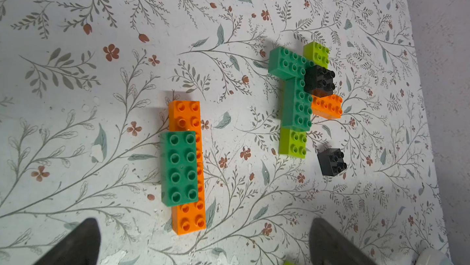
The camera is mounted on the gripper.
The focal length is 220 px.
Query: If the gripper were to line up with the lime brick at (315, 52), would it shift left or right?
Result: right
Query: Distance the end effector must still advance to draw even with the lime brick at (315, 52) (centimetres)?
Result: 26.5
